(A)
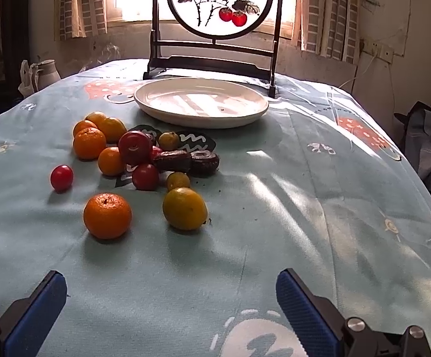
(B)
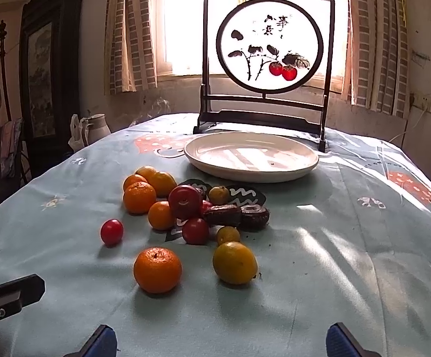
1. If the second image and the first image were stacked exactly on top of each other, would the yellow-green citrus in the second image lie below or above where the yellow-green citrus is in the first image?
below
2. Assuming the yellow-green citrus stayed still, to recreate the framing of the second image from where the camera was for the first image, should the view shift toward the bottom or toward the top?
toward the top
